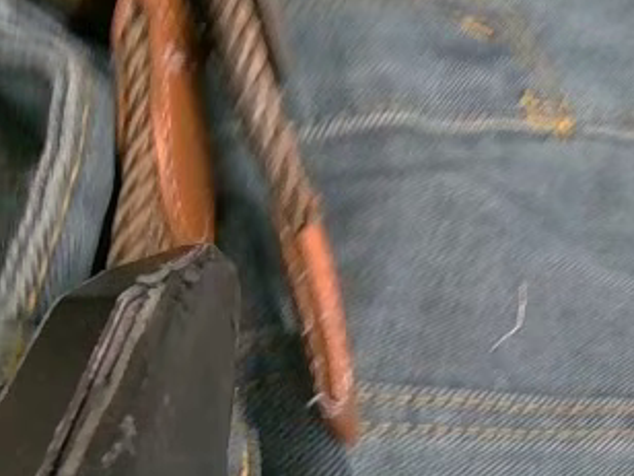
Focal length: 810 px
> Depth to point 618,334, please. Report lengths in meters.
0.209 meters
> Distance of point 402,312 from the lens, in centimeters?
18.4 centimeters
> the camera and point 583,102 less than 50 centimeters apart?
Yes
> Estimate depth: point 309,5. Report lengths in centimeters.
21.4 centimeters
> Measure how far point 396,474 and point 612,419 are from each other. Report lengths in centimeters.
6.4 centimeters
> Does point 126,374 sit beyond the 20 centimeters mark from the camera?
No
